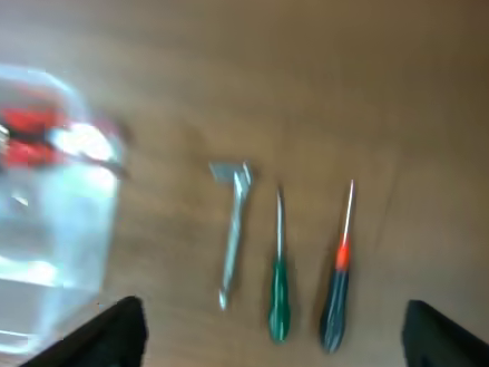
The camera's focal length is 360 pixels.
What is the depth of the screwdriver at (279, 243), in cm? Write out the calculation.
True span ≈ 13.6 cm
Opposite edges: (279, 186), (279, 343)
Span in pixels = 343 − 186 = 157 px
Depth = focal length × true span ÷ span in pixels = 360 × 13.6 ÷ 157 = 31.2 cm
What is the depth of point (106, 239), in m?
0.33
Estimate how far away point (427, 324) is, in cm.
8.0
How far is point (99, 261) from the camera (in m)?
0.33
